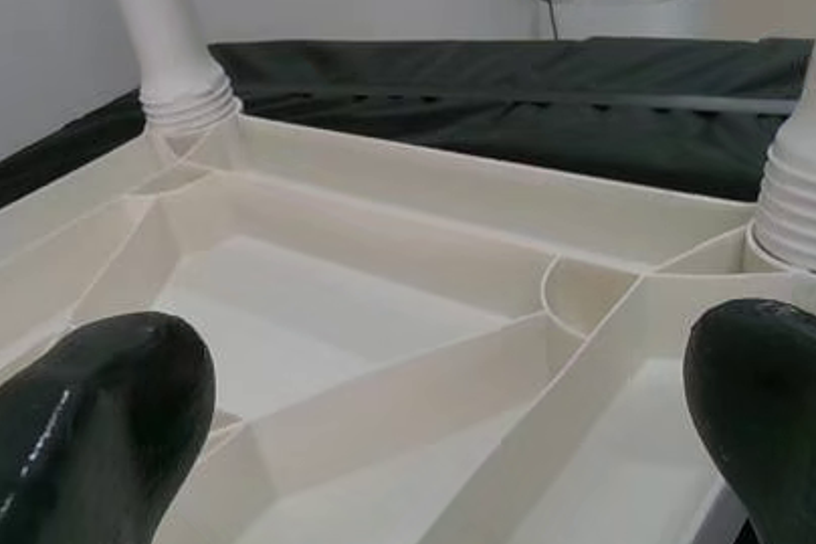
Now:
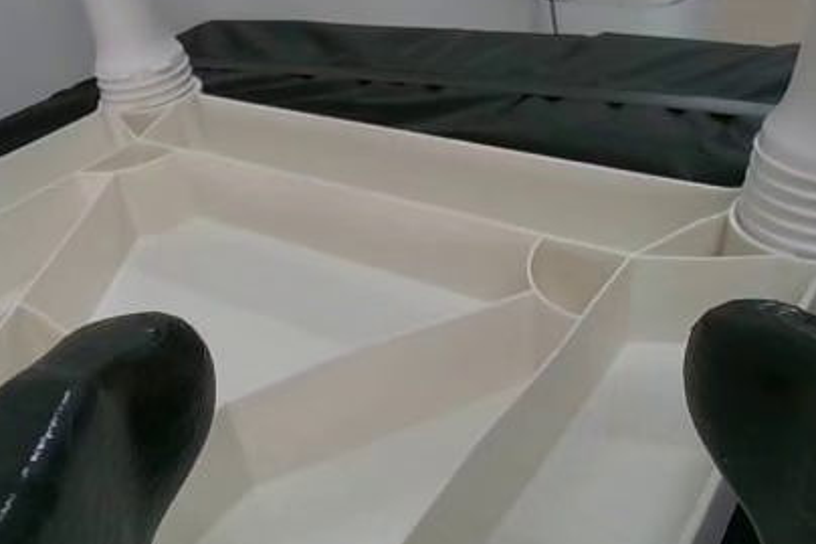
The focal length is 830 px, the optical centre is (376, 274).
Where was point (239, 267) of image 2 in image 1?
[278, 277]
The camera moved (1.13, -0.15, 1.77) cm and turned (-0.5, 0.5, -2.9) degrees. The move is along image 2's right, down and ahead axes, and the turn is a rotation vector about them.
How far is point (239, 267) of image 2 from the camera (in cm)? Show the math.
In image 1: (278, 277)
Lens distortion: small
Corrected for the turn = (278, 277) rotated by (0.5, -0.5, 2.9) degrees = (271, 265)
Parallax in x = 271 - 239 = 32 px
Pixels from centre = 271 - 376 = -105 px
Depth = (focal length · move right - pixels from centre · move ahead) / parallax = (830 · 1.13 - (-105) · 1.77) / 32 = (937.9 - (-185.85)) / 32 = 1123.75 / 32 = 35.1 cm
